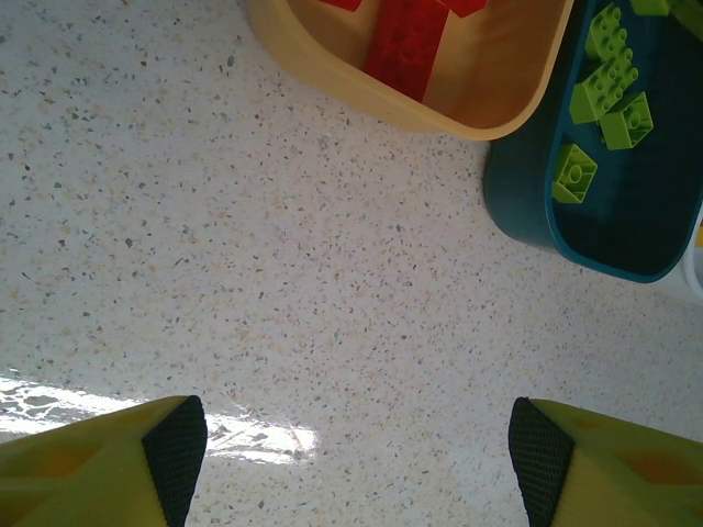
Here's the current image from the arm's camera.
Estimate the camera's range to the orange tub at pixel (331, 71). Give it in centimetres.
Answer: 18 centimetres.
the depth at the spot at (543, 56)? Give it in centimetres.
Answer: 23 centimetres.
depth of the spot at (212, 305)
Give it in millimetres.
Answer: 231 millimetres.
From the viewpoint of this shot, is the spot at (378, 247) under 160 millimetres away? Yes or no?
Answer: No.
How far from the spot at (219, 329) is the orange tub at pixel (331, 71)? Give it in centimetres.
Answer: 14 centimetres.
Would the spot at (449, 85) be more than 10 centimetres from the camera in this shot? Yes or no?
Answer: Yes.
